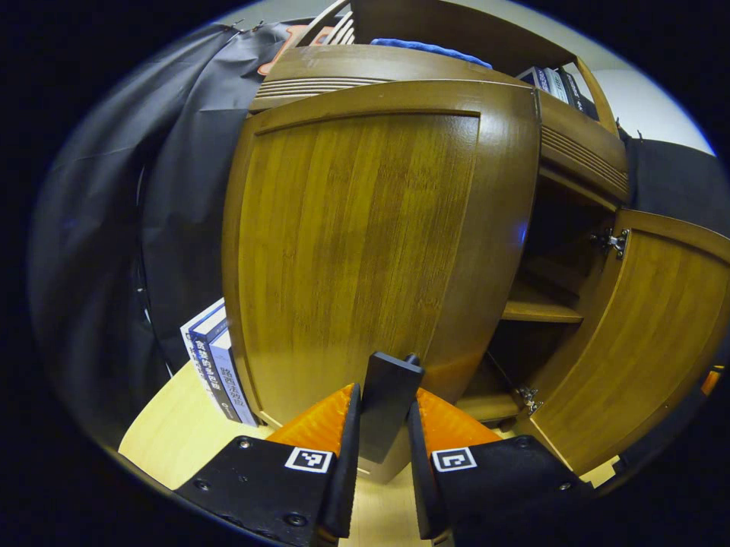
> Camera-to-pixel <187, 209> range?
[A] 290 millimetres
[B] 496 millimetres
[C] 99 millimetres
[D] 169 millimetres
B
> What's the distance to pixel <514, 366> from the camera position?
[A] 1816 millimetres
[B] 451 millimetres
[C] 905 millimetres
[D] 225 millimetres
B
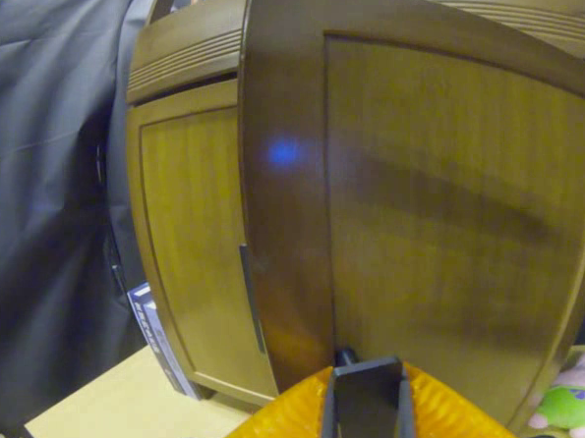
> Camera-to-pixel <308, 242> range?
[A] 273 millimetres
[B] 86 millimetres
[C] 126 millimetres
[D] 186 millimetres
C
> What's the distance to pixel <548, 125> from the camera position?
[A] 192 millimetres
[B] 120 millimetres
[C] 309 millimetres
B
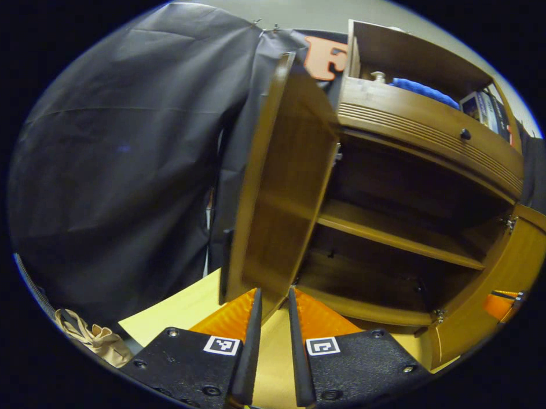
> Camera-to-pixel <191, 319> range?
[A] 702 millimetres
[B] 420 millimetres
B
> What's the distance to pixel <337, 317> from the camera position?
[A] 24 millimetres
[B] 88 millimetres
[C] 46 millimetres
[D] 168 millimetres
B
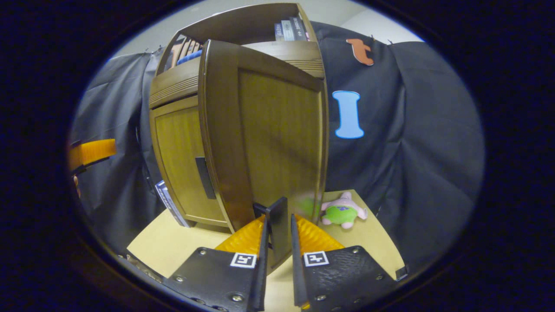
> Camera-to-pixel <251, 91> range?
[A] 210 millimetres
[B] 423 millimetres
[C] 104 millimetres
C
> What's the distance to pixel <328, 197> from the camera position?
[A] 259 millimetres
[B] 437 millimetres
B
